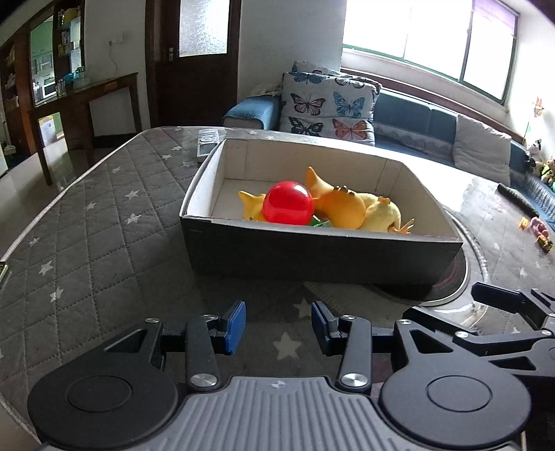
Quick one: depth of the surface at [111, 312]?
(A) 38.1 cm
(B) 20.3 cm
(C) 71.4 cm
(B)

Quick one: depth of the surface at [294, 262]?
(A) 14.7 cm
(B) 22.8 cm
(B)

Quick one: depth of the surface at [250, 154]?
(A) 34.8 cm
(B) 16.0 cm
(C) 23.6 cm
(A)

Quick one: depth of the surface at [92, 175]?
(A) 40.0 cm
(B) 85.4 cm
(A)

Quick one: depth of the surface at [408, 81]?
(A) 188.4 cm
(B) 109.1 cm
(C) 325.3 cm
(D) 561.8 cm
(A)

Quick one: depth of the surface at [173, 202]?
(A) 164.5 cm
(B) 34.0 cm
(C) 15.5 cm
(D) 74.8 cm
(B)

